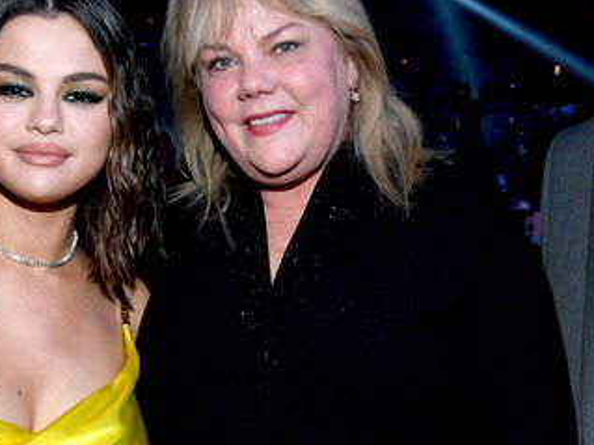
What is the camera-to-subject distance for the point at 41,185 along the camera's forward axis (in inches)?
69.5

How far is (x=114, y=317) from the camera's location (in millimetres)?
2020

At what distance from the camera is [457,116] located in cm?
923

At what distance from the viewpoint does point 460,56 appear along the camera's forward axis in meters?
15.8

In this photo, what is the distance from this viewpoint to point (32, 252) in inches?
77.6

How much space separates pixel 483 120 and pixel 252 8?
7953 millimetres

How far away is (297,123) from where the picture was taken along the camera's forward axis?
1632 millimetres

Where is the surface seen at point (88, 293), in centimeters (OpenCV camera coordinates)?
(-39, 13, 201)

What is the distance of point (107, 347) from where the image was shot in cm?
196

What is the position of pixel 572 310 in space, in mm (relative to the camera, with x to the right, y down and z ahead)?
(483, 155, 1755)

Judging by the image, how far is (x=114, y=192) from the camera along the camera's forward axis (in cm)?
198

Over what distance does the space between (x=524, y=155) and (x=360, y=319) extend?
6913 millimetres

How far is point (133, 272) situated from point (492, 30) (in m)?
14.7

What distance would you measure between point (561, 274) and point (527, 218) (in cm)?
438

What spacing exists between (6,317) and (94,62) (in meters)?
0.47

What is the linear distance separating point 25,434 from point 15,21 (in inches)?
27.2

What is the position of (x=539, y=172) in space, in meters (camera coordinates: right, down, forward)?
(1.54, -0.32, 6.37)

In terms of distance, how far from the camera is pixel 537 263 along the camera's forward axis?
5.19 feet
